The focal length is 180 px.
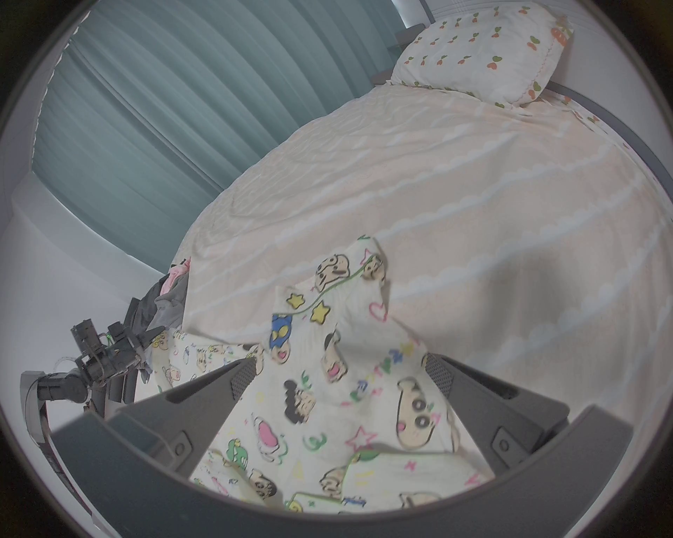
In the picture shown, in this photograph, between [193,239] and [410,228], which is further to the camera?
[193,239]

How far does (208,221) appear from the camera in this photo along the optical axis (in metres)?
0.821

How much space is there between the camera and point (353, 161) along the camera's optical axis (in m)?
0.329

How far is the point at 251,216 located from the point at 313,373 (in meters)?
0.447

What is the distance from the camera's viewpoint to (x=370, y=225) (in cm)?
22.5

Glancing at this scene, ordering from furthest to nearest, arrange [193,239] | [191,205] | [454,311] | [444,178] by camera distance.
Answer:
1. [191,205]
2. [193,239]
3. [444,178]
4. [454,311]

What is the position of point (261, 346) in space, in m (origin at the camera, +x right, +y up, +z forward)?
(-0.096, -0.099, 0.213)

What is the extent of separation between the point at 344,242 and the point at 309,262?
56 mm

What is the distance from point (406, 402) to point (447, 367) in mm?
67

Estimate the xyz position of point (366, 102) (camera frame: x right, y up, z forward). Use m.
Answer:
(0.116, 0.638, 0.540)

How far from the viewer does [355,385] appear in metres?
0.118

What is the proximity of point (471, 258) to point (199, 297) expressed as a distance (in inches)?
22.56

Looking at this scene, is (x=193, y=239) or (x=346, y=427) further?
(x=193, y=239)

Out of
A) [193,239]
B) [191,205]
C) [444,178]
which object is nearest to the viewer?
[444,178]

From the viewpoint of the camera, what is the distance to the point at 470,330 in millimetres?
119

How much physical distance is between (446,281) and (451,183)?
13.5 cm

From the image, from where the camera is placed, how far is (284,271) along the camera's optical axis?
26.8cm

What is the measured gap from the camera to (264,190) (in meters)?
0.528

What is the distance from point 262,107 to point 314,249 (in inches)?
48.46

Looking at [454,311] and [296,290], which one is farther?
[296,290]

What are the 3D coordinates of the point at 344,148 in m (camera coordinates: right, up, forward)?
(0.020, 0.291, 0.389)

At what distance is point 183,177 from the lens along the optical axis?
1.053 metres

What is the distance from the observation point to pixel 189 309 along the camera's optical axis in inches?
16.49
